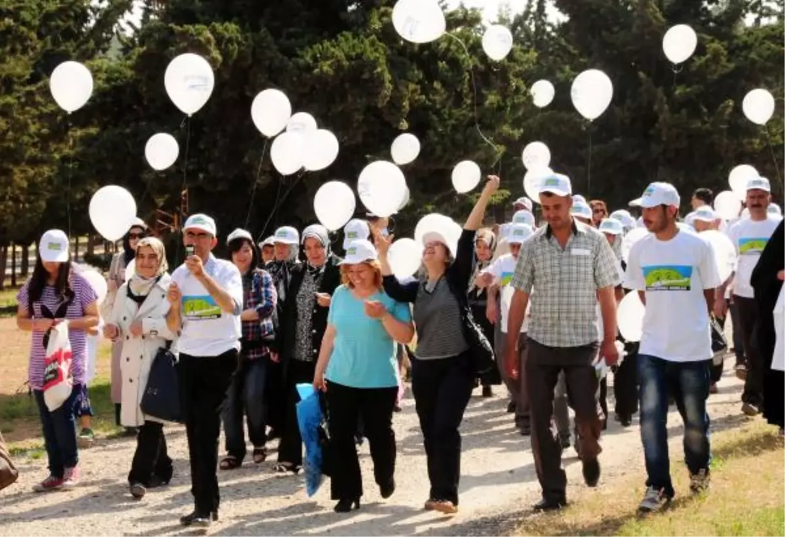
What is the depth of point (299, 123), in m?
12.406
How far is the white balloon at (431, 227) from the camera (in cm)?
840.6
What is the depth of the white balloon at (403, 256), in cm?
860.2
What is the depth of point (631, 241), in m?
12.180
